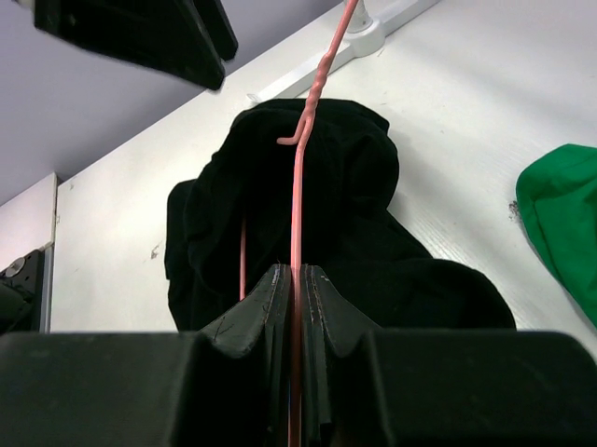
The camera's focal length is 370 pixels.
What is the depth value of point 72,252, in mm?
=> 473 millimetres
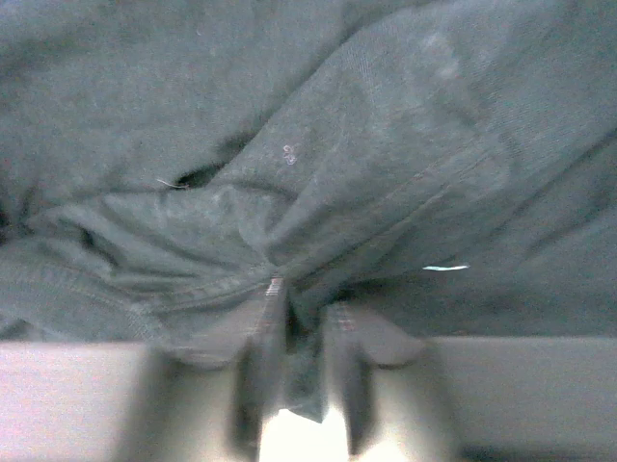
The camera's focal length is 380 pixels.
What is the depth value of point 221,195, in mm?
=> 132 millimetres
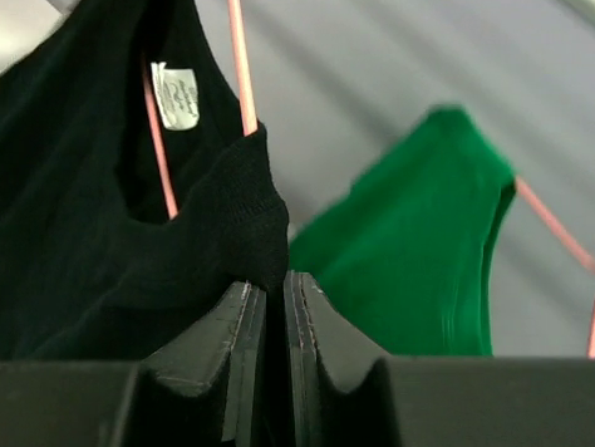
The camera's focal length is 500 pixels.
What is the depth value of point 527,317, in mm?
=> 653 millimetres
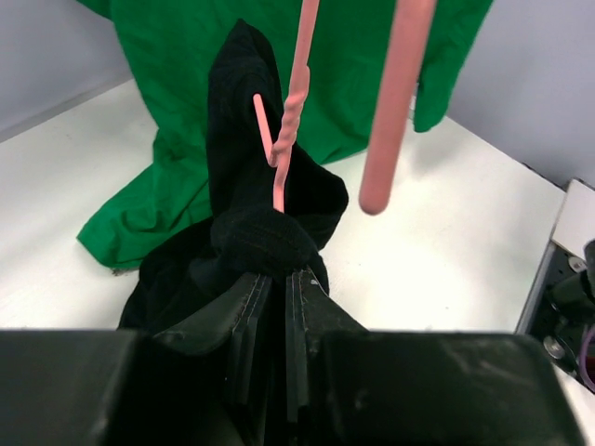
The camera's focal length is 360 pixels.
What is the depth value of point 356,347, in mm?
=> 33 millimetres
